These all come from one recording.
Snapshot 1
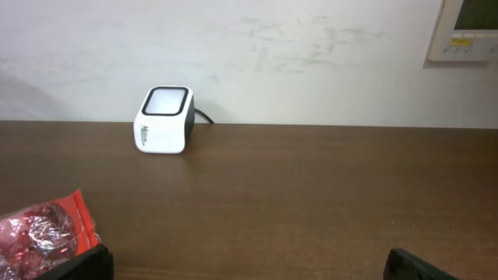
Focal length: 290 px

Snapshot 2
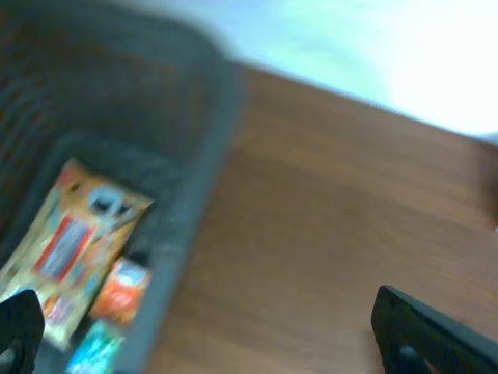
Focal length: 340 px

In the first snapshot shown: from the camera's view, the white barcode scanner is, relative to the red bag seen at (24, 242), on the right.
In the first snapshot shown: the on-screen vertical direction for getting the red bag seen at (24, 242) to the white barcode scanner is up
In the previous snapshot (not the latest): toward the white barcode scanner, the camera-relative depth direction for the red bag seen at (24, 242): farther
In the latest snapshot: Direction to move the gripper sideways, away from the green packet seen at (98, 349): right.
